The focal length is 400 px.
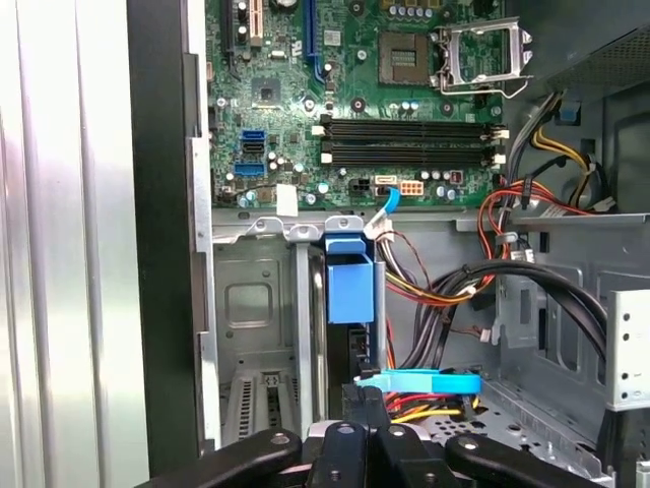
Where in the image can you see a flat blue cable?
[421,382]

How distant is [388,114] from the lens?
33.1 centimetres

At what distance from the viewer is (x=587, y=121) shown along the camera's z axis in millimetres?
370

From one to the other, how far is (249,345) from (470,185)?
23.2 centimetres

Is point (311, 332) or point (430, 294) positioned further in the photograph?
point (430, 294)

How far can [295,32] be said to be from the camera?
0.318 m

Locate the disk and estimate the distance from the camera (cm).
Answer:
(350, 289), 18.4 cm

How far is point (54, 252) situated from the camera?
31.2 cm

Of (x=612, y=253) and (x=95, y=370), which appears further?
(x=95, y=370)

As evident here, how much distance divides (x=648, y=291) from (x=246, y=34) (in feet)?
1.018

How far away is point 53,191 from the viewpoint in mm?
309

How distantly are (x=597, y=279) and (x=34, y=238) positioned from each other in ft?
1.326

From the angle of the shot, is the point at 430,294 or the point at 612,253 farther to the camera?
the point at 430,294

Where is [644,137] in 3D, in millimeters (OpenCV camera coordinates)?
(269, -94, 335)

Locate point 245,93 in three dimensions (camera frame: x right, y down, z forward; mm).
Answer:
(-62, -122, 313)

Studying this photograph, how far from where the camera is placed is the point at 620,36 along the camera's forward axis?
0.241 meters

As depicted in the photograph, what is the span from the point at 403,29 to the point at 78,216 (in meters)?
0.302

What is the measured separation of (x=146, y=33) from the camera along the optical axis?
0.491ft

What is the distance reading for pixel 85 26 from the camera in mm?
305
